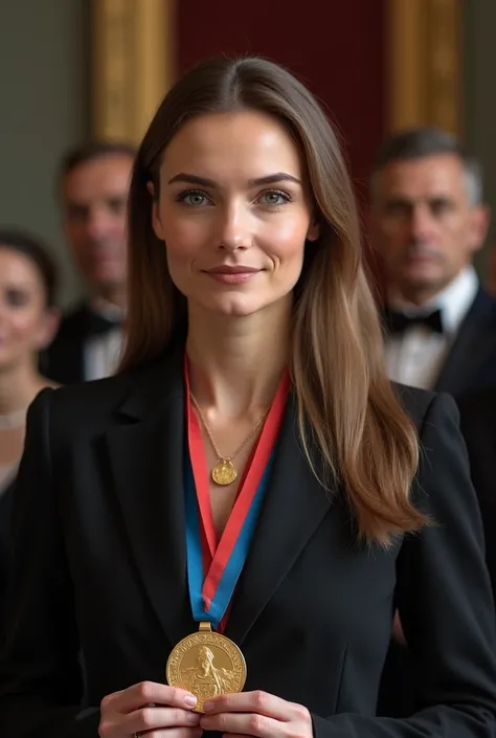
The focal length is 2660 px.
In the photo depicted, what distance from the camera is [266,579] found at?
3.61 metres

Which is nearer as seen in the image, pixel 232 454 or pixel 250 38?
pixel 232 454

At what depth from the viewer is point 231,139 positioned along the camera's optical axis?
12.3ft

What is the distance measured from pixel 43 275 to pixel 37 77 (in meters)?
3.84

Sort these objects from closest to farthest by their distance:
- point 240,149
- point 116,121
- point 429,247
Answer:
point 240,149, point 429,247, point 116,121

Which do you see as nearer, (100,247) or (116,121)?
(100,247)

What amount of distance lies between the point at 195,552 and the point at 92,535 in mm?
160

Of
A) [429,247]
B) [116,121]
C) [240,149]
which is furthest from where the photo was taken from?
[116,121]

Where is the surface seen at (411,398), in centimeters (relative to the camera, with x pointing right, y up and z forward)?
(25, -4, 399)

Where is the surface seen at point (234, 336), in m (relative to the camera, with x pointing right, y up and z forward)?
(-0.02, 0.05, 3.95)

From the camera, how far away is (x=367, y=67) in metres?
10.7

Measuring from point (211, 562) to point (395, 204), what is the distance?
12.2 ft

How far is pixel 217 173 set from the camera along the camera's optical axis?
12.2 ft

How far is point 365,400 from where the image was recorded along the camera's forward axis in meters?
3.92

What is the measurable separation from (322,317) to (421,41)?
6.29 meters

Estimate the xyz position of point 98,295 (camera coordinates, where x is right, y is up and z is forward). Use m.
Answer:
(-0.45, 0.22, 8.10)

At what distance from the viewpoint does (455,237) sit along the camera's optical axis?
23.8 ft

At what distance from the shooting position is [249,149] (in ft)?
12.3

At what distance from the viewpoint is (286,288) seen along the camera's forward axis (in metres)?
3.83

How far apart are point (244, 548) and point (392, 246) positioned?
3650 mm

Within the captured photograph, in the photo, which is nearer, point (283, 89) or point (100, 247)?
point (283, 89)

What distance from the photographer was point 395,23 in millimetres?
10392

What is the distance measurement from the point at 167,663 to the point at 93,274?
4509 millimetres
